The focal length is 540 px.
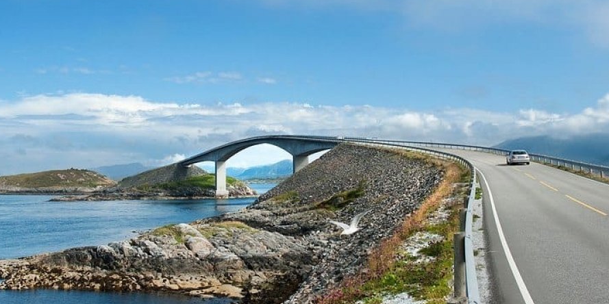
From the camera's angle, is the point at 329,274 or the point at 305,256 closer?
the point at 329,274

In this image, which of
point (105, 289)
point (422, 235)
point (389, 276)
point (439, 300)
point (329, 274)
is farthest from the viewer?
point (105, 289)

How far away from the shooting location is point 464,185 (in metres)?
32.7

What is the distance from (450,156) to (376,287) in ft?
151

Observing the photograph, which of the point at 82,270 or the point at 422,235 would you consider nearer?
the point at 422,235

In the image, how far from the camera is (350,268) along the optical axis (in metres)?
20.2

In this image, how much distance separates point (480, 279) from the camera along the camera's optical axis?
444 inches

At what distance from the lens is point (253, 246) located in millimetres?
32124

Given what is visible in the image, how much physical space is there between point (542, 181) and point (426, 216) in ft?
57.8

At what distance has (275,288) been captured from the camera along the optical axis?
87.0 feet

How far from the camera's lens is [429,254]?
48.3 ft

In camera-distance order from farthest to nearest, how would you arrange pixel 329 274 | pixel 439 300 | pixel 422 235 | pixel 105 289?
pixel 105 289
pixel 329 274
pixel 422 235
pixel 439 300

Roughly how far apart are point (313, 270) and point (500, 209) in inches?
394

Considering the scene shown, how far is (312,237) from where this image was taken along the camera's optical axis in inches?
1447

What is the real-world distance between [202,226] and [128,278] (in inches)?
338

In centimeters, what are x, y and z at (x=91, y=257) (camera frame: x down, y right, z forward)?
(612, -1238, 3145)

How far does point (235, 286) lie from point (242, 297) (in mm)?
2043

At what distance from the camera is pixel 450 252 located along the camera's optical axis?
14211mm

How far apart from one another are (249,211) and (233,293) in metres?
31.0

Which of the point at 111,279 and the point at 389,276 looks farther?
the point at 111,279

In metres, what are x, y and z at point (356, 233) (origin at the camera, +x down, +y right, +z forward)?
(5.01, 3.19, 34.09)

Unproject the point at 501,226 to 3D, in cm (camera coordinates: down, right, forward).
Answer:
(239, 628, 1784)

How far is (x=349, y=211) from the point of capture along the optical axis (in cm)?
4561
